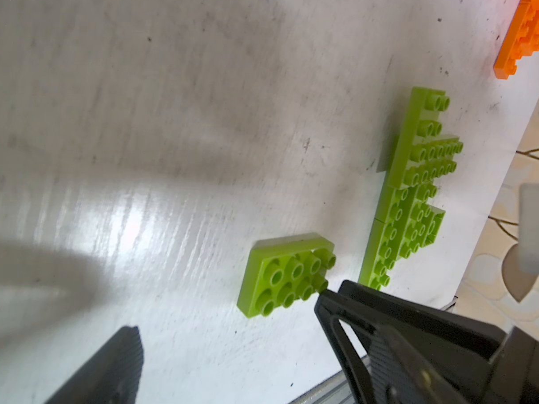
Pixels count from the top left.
1. I'd like to know the width of the lime green brick at pixel (287, 268). A rough figure will do.
4 cm
